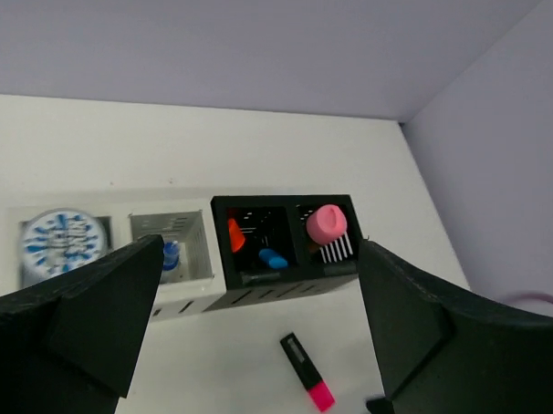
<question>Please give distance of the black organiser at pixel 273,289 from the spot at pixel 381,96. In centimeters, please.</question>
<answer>49.2 centimeters</answer>
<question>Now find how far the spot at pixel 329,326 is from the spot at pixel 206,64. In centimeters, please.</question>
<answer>43.2 centimeters</answer>
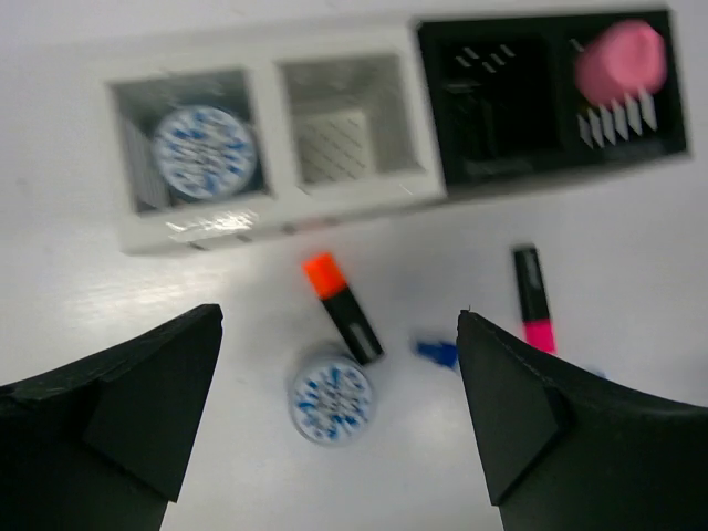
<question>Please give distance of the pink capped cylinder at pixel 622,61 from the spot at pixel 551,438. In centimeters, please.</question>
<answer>28.3 centimeters</answer>
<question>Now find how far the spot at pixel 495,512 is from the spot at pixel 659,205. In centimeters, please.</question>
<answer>46.0 centimeters</answer>
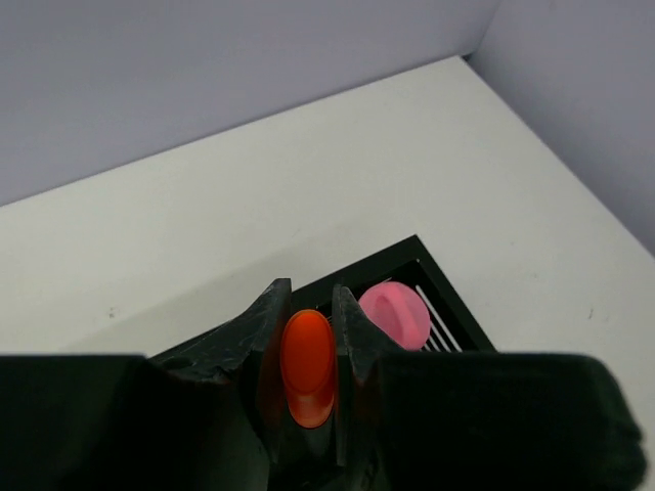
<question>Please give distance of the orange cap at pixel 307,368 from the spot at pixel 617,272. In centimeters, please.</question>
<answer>45.3 centimeters</answer>
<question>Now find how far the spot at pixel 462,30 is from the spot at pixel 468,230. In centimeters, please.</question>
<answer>28.7 centimeters</answer>
